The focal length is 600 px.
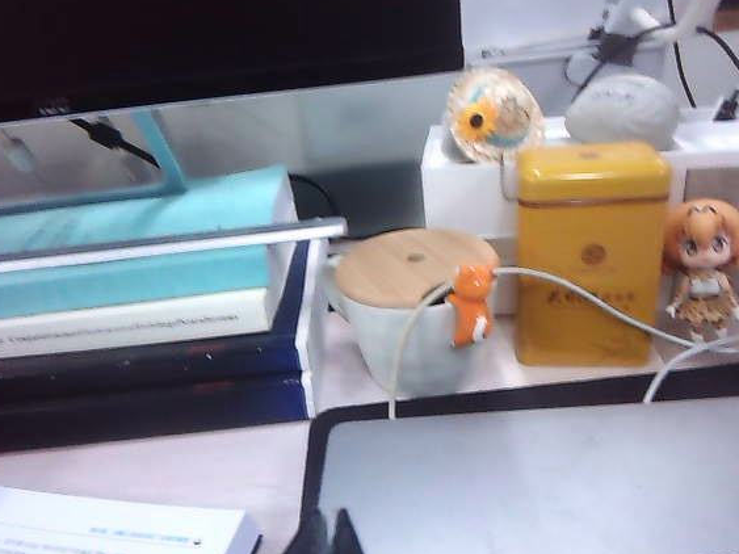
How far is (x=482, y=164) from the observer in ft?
1.326

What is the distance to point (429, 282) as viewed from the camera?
1.146 ft

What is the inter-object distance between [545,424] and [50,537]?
247 mm

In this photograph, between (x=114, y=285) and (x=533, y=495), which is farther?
(x=114, y=285)

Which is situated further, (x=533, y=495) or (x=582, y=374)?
(x=582, y=374)

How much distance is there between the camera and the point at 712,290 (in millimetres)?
370

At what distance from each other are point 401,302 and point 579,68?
0.348m

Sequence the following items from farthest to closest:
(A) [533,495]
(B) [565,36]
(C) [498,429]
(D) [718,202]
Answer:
(B) [565,36]
(D) [718,202]
(C) [498,429]
(A) [533,495]

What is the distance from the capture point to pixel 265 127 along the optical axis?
573mm

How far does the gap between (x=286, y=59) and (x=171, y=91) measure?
0.258 feet

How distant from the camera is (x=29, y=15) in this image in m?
0.374

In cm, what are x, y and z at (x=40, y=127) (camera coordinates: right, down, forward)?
(-26.6, -12.0, 49.6)

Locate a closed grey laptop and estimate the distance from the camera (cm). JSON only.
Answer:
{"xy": [553, 498], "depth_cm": 26.2}

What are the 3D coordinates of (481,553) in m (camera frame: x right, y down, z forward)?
(0.046, 0.113, 0.242)

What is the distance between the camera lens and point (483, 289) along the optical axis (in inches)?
12.77

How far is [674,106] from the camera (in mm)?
397

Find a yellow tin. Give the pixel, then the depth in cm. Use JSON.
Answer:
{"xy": [591, 252], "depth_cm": 35.5}

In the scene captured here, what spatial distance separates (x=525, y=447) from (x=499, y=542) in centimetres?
5.8

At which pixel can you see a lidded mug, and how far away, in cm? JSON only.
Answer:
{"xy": [408, 306], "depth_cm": 33.8}

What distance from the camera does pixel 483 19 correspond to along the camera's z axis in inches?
25.55
